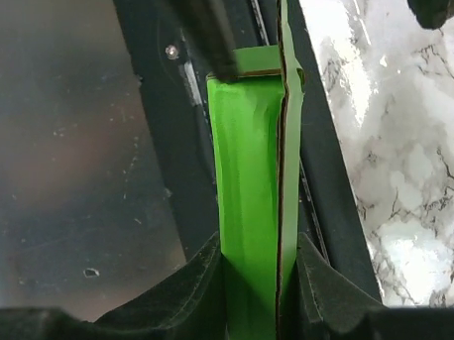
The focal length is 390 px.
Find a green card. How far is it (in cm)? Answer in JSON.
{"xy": [254, 111], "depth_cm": 10.0}
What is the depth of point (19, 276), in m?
0.47
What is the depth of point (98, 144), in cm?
37.6
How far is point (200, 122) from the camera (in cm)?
31.6
